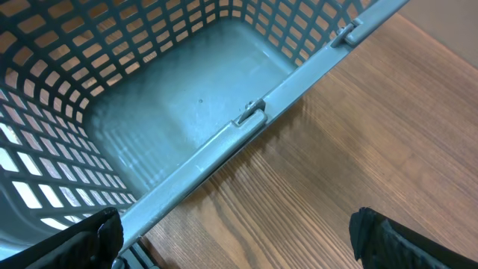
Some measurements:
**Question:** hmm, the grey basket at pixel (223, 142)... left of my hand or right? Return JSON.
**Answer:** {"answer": "left"}

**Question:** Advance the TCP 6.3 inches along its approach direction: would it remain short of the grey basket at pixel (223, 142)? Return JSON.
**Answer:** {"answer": false}

